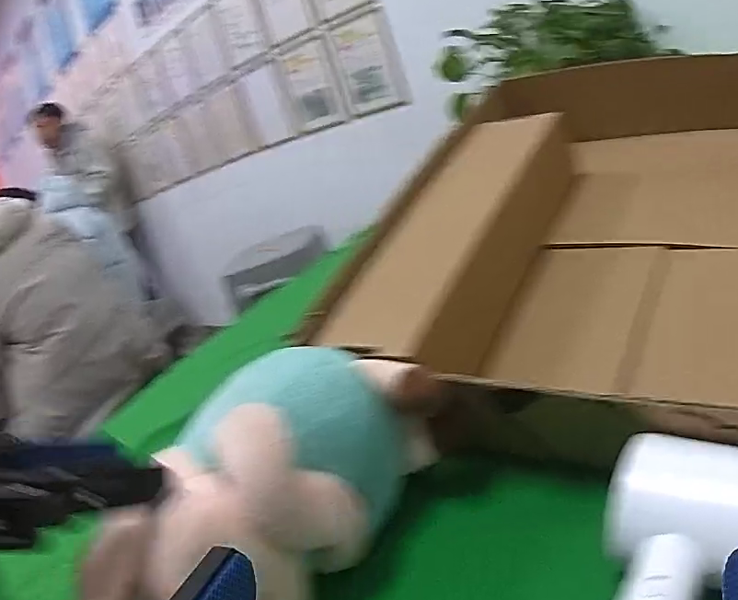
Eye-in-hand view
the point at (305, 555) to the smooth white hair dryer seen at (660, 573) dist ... 0.14 m.
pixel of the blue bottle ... No blue bottle in view.
